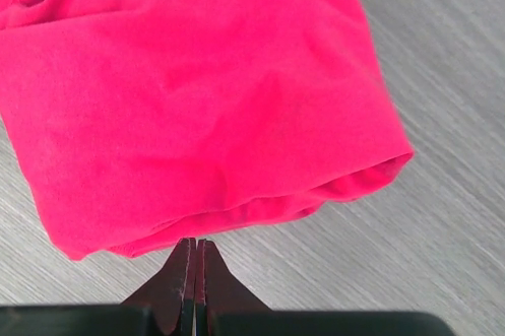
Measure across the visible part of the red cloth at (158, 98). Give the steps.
True size ≈ 19.7 cm
Opposite edges: (14, 148), (368, 27)
Size in pixels = √((368 − 14)² + (148 − 27)²) = 374 px
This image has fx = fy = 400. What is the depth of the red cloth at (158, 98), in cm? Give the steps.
Distance from the camera = focal length × true size / size in pixels = 400 × 19.7 / 374 = 21.1 cm
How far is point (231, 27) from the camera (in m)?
0.20
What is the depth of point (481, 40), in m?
0.24
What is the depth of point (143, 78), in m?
0.19
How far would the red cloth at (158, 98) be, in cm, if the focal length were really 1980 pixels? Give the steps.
Distance from the camera = focal length × true size / size in pixels = 1980 × 19.7 / 374 = 104.3 cm
